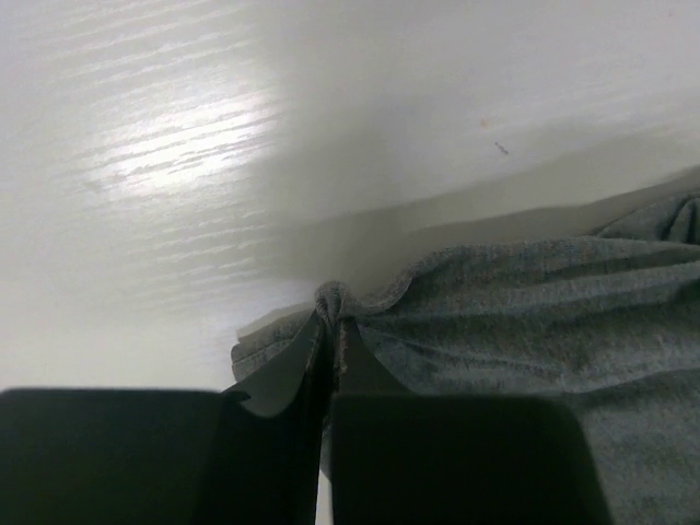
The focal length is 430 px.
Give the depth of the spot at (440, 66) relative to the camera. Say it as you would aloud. Fourteen centimetres
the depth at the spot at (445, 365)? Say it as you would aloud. Sixteen centimetres
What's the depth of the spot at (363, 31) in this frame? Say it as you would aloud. Thirteen centimetres
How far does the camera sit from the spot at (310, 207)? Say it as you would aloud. Fifteen centimetres
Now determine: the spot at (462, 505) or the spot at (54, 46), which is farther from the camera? The spot at (54, 46)
